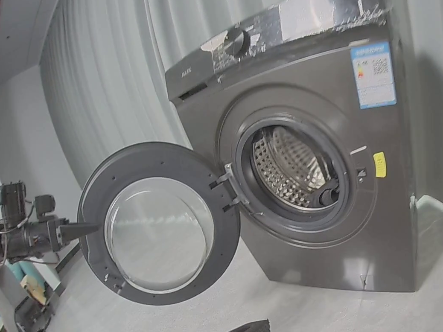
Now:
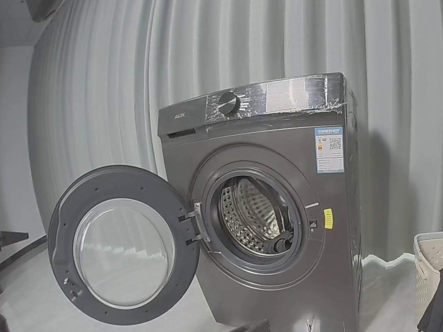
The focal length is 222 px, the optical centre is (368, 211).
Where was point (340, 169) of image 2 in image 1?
[390, 100]
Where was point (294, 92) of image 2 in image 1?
[316, 7]
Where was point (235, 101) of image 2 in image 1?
[243, 36]
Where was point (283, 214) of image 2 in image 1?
[326, 160]
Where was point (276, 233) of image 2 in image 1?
[321, 181]
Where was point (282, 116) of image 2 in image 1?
[305, 41]
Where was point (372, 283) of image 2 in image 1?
[428, 228]
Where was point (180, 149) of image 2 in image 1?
[196, 109]
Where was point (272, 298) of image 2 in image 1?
[323, 254]
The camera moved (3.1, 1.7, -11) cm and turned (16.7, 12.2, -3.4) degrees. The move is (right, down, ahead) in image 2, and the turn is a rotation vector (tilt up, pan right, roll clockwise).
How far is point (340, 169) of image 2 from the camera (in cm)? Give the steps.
In image 1: (390, 100)
Lens distortion: too large to triangulate
Depth by eye: about 53.8 cm
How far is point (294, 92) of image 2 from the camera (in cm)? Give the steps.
In image 1: (316, 7)
Lens distortion: too large to triangulate
Depth by eye: about 47.6 cm
